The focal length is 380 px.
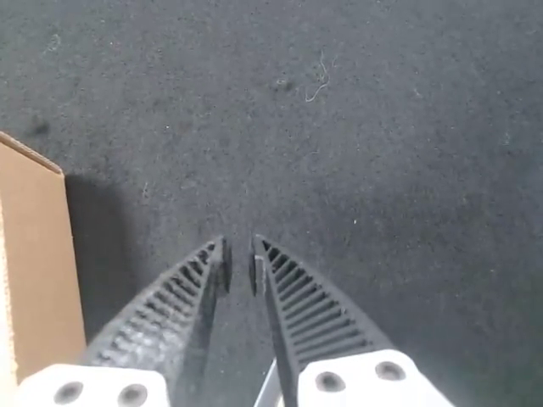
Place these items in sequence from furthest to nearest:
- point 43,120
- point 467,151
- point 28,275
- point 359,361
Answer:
point 43,120, point 467,151, point 28,275, point 359,361

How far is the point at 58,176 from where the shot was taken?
0.199 metres

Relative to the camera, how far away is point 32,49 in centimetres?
23.2

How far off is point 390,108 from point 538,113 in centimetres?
6.7

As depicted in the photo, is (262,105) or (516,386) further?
(262,105)

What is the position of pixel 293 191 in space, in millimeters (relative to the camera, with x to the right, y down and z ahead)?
(13, -4, 187)

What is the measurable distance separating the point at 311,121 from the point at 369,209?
0.053m

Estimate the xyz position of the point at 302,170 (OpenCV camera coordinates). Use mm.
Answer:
(18, -14, 189)

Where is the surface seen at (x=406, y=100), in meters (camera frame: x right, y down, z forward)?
(0.069, -0.049, 0.191)

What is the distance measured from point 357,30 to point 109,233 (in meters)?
0.167

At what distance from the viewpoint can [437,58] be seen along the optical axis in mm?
195

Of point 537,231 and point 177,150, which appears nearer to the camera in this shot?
point 537,231

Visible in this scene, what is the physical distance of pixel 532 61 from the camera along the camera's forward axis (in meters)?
0.187

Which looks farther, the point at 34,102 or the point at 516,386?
the point at 34,102

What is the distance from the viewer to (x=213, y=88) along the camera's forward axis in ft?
0.682

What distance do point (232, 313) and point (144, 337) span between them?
0.093 metres

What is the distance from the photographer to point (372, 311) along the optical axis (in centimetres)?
16.8

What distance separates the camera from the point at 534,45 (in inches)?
7.45

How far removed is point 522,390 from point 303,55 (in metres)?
0.182

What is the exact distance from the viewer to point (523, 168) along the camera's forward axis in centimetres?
17.5

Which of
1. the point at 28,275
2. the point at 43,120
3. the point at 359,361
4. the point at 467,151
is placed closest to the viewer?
the point at 359,361

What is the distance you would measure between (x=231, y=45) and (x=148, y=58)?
0.048 meters

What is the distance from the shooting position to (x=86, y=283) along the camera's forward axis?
7.39 inches
